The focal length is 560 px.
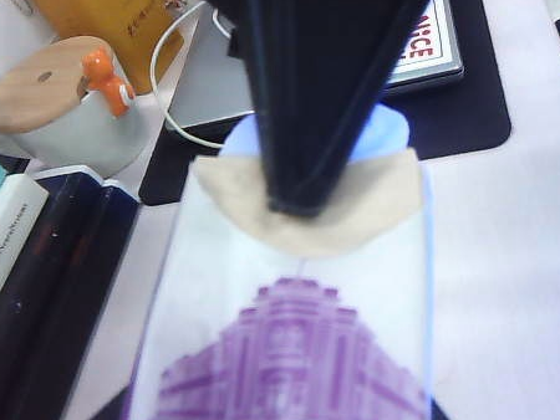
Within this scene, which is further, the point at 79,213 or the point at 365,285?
the point at 79,213

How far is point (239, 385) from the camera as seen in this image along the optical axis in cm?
8.6

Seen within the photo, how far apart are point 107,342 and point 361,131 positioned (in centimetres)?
29.6

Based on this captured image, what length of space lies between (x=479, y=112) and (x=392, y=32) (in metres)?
0.277

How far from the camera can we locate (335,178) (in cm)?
10.6

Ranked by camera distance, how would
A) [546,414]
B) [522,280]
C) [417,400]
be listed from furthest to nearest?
[522,280]
[546,414]
[417,400]

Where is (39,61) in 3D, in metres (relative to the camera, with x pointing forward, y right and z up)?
(0.457, -0.188, 0.117)

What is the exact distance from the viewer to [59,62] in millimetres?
442

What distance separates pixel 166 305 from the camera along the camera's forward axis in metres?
0.095

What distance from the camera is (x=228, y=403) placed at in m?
0.085

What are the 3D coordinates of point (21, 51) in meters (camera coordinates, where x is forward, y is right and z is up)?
(0.480, -0.211, 0.131)

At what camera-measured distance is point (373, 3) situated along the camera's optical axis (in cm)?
10.5

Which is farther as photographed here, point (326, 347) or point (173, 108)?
point (173, 108)

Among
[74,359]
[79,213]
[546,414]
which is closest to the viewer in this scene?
[546,414]

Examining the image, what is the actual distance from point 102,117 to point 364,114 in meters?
0.353

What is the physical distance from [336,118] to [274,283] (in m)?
0.034

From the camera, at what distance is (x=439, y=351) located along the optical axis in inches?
10.88

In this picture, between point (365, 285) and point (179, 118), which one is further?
point (179, 118)

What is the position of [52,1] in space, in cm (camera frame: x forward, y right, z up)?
(47.0, -18.4, 17.0)

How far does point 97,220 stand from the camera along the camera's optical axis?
1.284 feet

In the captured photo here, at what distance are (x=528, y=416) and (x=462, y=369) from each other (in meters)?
0.034

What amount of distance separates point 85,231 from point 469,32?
30.9 cm

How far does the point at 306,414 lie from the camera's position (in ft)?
0.266
